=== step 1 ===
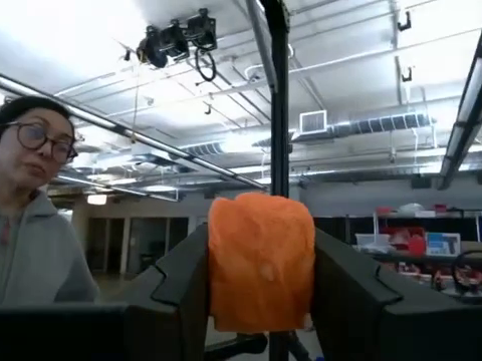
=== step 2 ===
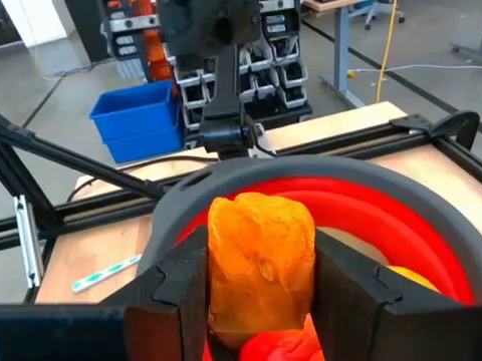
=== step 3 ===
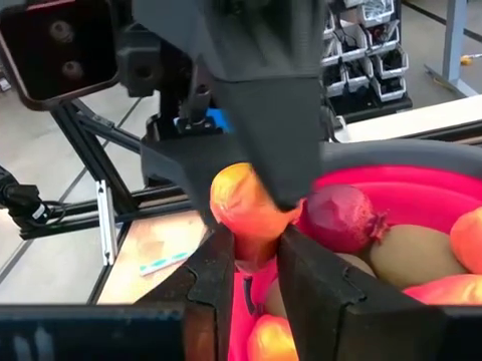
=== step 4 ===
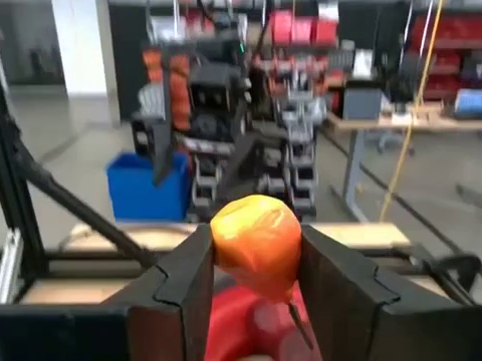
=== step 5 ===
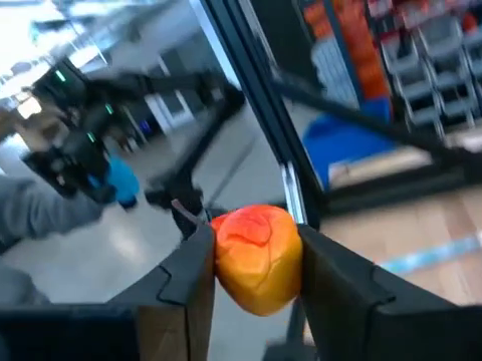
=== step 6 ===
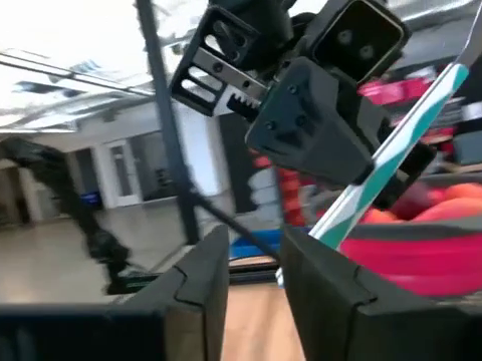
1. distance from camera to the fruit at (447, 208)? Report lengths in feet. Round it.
1 ft
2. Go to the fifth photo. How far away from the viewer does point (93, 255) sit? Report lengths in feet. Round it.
11 ft
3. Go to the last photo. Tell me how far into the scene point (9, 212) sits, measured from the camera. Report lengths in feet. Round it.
17 ft
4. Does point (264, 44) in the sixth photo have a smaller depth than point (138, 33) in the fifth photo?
yes
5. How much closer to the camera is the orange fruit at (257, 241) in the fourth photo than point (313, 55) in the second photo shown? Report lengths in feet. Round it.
10 ft
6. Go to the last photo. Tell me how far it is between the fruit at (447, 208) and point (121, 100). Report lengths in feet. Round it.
19 ft
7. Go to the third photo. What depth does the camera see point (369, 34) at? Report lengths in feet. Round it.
6 ft
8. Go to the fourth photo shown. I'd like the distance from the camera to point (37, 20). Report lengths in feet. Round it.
14 ft
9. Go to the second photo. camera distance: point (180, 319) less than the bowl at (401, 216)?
yes
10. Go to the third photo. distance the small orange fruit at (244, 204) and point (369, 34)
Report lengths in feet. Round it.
7 ft
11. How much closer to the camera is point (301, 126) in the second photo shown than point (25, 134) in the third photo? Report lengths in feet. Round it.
12 ft
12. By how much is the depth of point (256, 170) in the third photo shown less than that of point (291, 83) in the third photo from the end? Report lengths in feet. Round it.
7 ft
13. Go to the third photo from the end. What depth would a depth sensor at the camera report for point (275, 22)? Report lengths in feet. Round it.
6 ft
